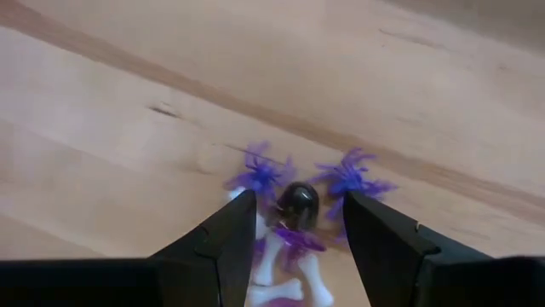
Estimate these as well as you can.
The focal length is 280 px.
From the purple spider at [267, 175] to the dark bead at [298, 203] it is 0.02 m.
The dark bead is roughly 0.02 m across.
The image puts the dark bead at a depth of 0.12 m.
